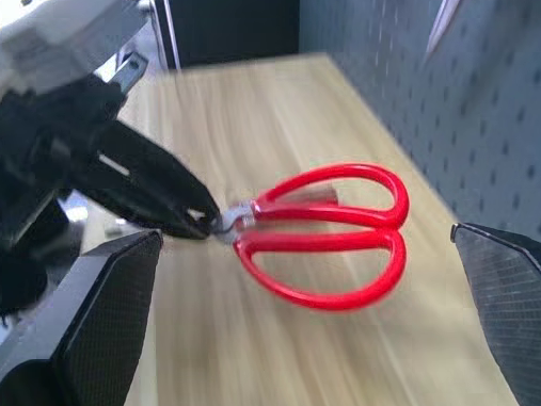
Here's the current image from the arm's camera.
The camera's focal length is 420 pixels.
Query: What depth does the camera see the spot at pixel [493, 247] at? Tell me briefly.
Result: About 89 mm from the camera.
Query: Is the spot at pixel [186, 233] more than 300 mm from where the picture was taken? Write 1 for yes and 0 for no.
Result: 0
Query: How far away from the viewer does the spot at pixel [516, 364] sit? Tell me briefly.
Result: 79 mm.
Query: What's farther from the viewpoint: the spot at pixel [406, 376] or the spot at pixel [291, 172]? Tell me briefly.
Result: The spot at pixel [291, 172] is the farther one.
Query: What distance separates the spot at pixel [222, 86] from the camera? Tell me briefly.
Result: 478 mm, roughly.
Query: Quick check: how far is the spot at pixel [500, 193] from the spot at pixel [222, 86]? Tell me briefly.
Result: The distance is about 315 mm.
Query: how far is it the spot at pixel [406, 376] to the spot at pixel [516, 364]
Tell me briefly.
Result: approx 171 mm
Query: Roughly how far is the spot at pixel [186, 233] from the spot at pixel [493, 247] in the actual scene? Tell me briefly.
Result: About 150 mm apart.
